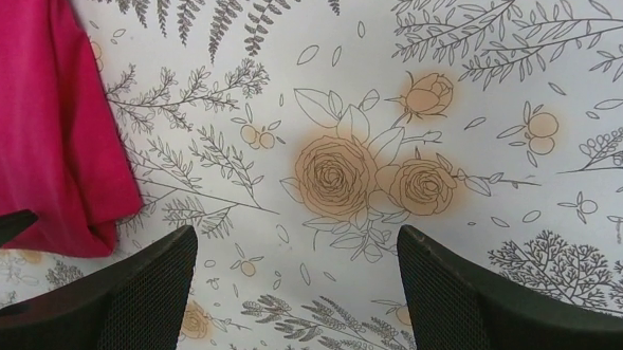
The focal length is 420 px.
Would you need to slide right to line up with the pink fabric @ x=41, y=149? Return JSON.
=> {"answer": false}
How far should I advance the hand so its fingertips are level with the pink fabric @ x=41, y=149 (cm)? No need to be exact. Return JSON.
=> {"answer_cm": 7}
